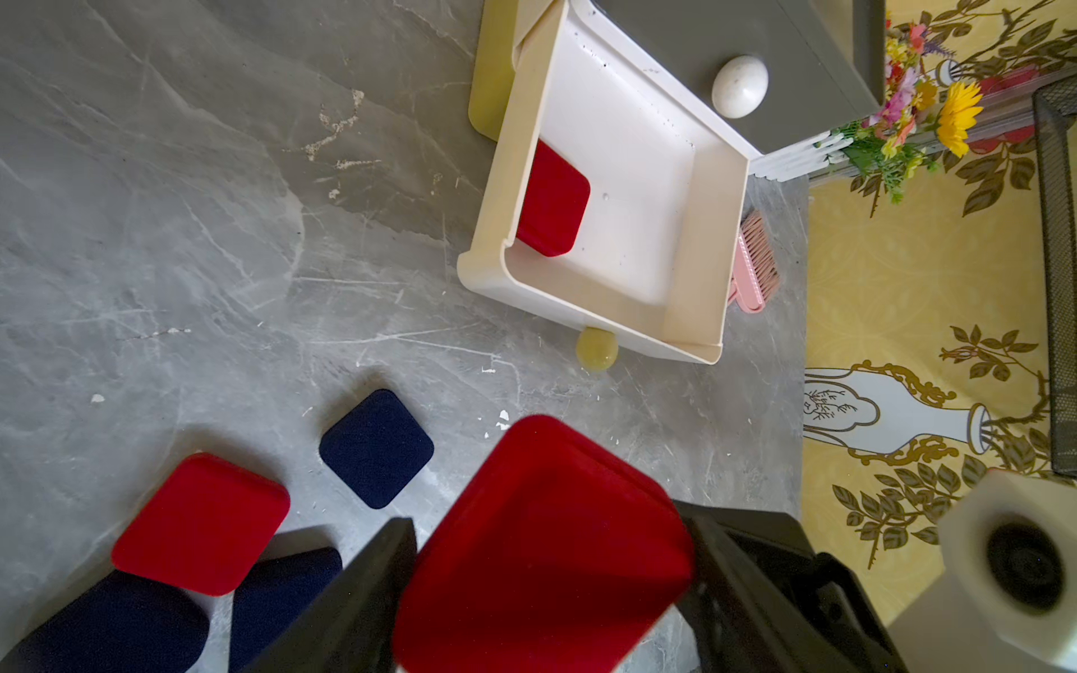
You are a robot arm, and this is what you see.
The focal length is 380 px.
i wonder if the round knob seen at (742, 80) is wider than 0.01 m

Yes.

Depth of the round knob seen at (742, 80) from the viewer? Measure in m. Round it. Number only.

0.21

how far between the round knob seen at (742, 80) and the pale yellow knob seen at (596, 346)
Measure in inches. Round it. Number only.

6

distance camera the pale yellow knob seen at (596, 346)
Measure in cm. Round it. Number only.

25

